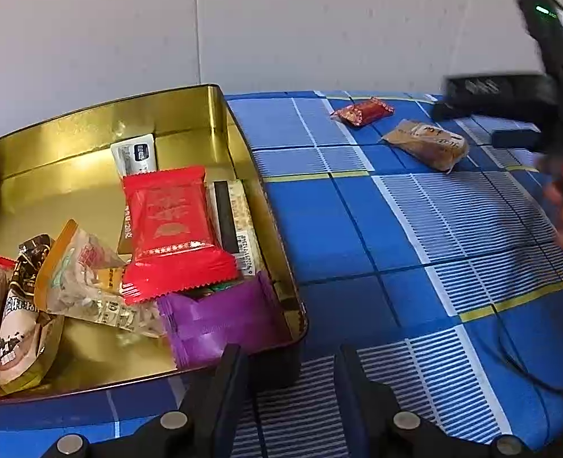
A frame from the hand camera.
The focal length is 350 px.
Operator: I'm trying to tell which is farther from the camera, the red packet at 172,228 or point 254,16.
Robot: Point 254,16.
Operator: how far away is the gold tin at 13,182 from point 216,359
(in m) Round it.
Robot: 0.32 m.
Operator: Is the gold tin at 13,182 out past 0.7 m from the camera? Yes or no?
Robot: No.
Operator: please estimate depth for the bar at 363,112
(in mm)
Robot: 367 mm.
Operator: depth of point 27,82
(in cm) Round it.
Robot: 34 cm.
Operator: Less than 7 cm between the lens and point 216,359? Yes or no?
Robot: No.
